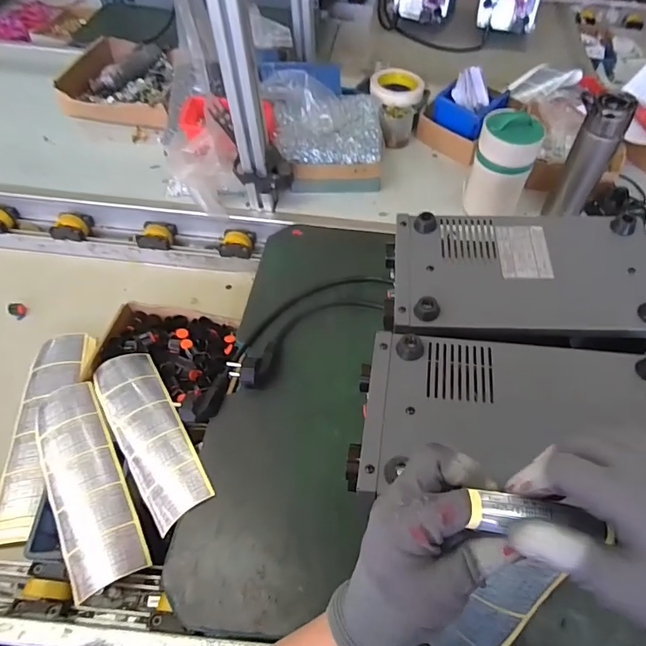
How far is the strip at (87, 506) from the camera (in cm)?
52.0
